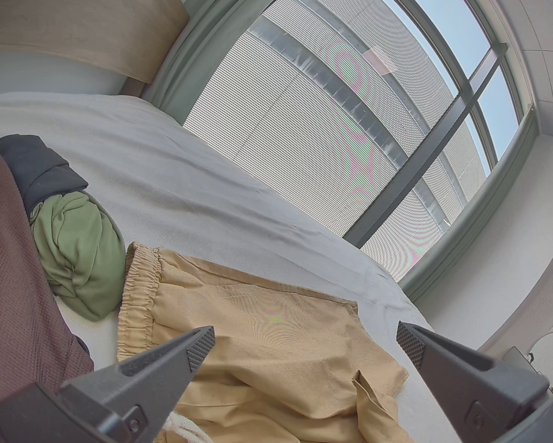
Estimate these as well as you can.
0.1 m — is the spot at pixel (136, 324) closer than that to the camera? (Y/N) N
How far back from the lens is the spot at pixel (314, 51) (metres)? approximately 0.912 m
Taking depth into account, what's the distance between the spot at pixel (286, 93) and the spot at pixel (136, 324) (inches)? approximately 47.3 in
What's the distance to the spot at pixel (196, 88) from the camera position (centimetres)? approximately 84.1 cm
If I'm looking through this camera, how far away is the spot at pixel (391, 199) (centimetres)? approximately 125.5 cm
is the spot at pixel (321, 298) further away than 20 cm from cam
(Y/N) Y
